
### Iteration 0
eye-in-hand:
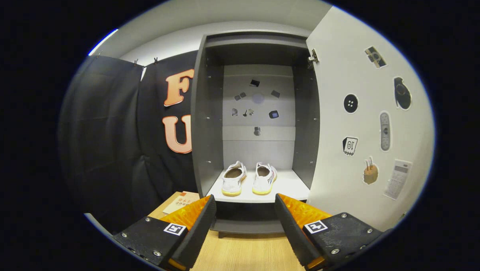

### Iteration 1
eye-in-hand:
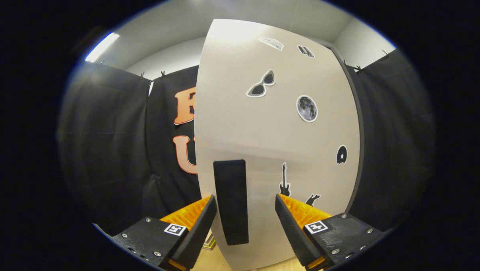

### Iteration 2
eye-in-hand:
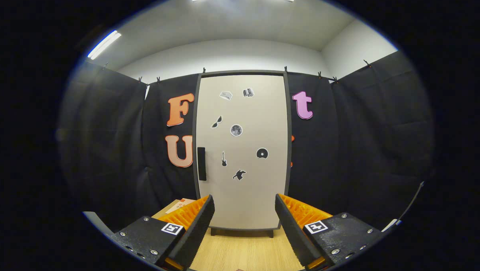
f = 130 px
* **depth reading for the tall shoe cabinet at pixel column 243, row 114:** 44.9 cm
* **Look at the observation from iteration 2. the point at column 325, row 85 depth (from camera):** 93.4 cm
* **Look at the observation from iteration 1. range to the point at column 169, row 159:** 82.4 cm
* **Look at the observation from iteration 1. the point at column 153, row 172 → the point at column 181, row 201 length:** 33.0 cm
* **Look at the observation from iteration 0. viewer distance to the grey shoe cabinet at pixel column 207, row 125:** 41.0 cm
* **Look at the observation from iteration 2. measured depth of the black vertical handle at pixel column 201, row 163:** 45.2 cm
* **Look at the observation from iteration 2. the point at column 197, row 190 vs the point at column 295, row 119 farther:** the point at column 295, row 119
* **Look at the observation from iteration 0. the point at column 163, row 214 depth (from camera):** 51.7 cm
